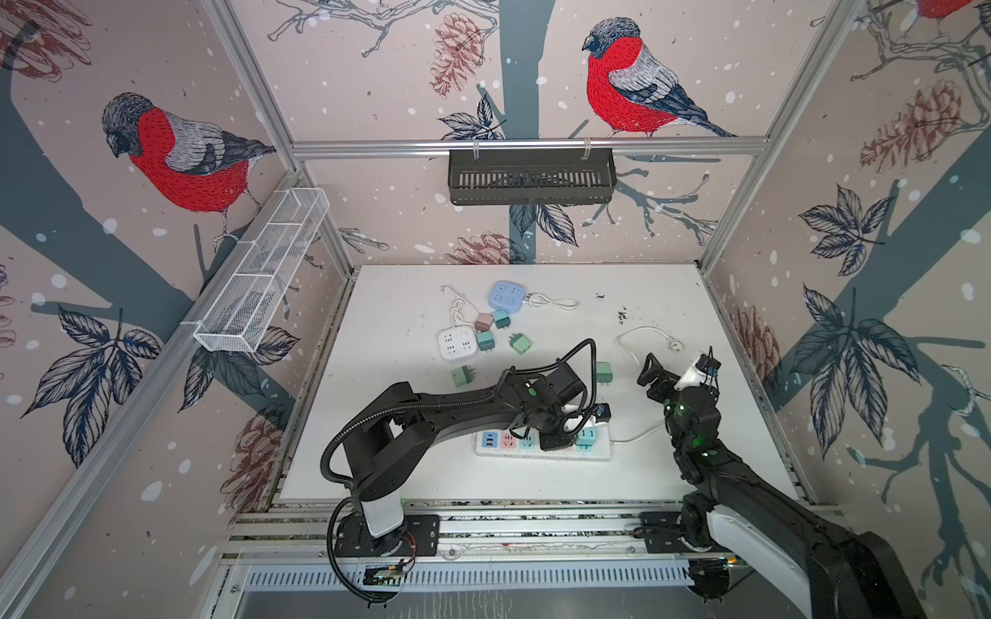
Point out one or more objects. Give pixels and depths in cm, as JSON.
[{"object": "teal plug adapter", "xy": [486, 341], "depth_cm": 102.4}, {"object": "pink plug adapter", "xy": [484, 320], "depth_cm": 108.0}]
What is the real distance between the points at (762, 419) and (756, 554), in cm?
45.2
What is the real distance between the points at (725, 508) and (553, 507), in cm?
33.3
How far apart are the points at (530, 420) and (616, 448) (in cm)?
35.8
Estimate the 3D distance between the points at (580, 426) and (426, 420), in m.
0.34
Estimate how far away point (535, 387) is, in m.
0.68
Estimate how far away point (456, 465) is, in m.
0.82
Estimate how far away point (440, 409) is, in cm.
49.7
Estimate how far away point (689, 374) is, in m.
0.74
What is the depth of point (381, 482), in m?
0.45
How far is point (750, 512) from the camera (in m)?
0.55
